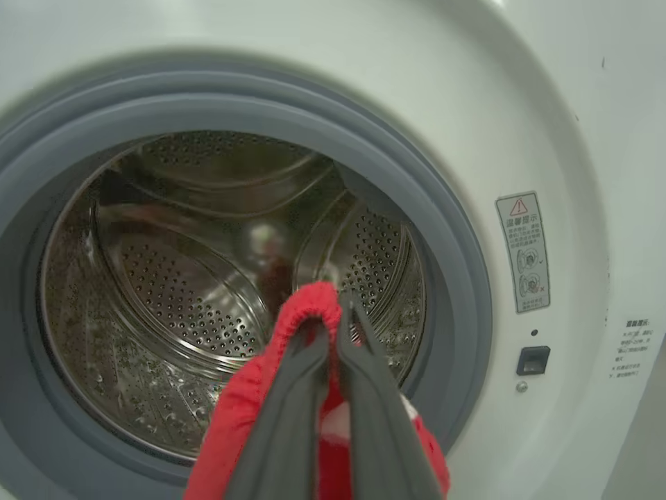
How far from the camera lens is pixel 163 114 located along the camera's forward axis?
165 mm

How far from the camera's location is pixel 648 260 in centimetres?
17.8

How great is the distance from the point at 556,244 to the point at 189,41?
0.214m

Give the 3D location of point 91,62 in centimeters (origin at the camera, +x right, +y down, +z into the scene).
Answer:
(-10.8, -8.4, 15.4)

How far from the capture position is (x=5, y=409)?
21.7 centimetres

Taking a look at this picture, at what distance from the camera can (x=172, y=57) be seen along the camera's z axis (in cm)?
15.8

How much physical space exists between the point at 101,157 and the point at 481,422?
0.290 metres

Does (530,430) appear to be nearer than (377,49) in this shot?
No

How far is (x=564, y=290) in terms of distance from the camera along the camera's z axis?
192 millimetres

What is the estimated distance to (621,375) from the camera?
0.204 metres

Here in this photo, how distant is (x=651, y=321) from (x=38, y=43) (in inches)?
13.97

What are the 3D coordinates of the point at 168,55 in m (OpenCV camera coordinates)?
(-0.075, -0.088, 0.157)

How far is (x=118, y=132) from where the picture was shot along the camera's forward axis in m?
0.167

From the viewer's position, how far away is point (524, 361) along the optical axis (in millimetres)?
208

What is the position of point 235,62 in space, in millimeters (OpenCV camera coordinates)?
(-45, -86, 159)

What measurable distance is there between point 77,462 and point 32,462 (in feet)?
0.108

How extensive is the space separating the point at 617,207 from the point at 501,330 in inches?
3.64

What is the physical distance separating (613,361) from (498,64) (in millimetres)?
193

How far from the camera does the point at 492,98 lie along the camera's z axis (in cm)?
16.5

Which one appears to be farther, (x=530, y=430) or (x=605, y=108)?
(x=530, y=430)

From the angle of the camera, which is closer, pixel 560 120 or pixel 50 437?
pixel 560 120
